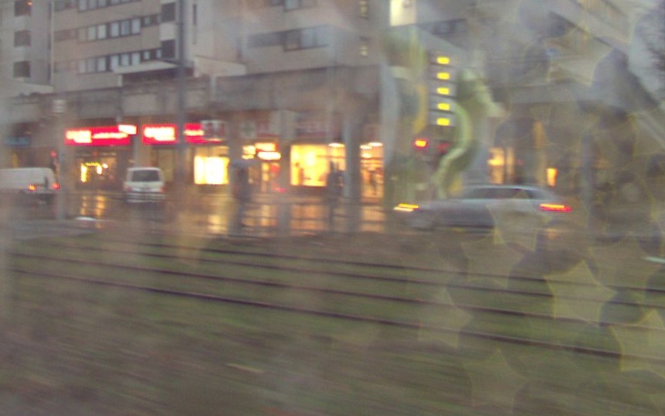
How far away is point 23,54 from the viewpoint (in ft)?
213

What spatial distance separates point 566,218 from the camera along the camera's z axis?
23.8 m

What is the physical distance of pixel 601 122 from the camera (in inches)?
1584

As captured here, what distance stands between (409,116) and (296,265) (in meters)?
23.6

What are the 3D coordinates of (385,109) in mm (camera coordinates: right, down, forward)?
(2346, -4489, 37039)

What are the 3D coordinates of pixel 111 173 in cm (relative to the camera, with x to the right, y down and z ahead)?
(-1616, -240, 5524)

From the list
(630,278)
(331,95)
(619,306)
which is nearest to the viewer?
(619,306)

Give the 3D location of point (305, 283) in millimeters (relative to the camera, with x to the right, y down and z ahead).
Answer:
(-422, 1053, 11461)

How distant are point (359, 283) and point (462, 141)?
2456 centimetres

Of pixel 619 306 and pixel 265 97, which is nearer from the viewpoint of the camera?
pixel 619 306

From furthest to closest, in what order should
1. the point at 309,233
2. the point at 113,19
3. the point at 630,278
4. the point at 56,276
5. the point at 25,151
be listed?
1. the point at 113,19
2. the point at 25,151
3. the point at 309,233
4. the point at 630,278
5. the point at 56,276

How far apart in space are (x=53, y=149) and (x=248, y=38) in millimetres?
16180

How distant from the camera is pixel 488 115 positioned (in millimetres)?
34735

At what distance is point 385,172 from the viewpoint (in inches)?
1778

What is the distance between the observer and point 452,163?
3556 cm

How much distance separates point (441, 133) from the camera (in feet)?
117

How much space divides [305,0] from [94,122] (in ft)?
61.0

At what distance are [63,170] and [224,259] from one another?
39.1 meters

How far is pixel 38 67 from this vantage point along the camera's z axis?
66414 millimetres

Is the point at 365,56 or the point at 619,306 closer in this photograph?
the point at 619,306

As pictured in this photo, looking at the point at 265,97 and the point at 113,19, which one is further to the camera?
the point at 113,19

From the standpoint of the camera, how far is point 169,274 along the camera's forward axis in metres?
11.7

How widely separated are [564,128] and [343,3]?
18.3m
